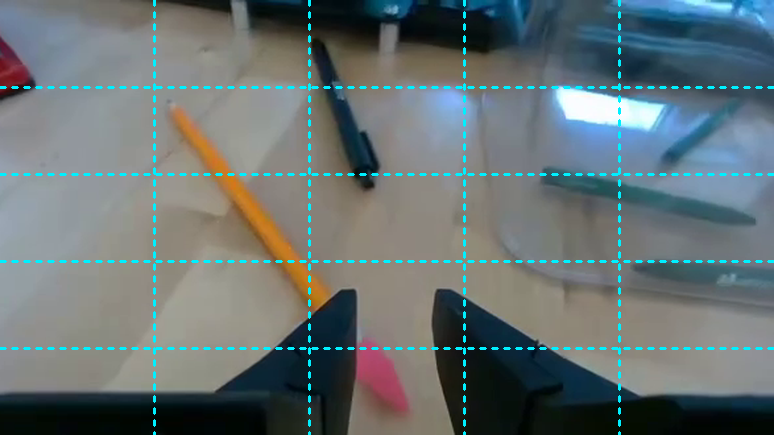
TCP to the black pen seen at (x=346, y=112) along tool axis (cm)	13.6
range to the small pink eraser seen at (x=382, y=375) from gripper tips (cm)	3.7
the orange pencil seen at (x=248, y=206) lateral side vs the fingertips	left
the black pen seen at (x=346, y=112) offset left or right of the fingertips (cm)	1.6 left
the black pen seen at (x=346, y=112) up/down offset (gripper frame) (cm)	4.3 up
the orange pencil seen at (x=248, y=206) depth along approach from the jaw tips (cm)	8.0
